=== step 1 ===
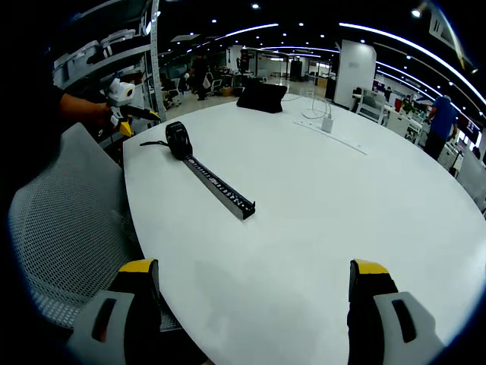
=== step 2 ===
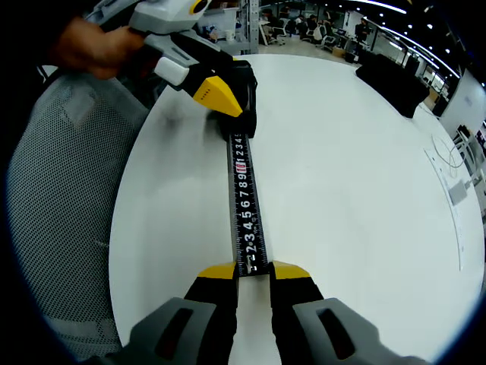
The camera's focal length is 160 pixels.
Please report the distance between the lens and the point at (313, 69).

32.5 cm.

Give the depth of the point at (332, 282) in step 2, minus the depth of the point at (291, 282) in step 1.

-5.9 cm.

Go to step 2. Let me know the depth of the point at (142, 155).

19.1 cm.

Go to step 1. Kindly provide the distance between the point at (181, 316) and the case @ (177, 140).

35.2 cm.

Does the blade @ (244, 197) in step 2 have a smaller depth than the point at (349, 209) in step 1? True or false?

True.

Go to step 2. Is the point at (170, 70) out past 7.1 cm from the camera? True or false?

True.

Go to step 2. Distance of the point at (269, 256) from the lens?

12.7 cm.

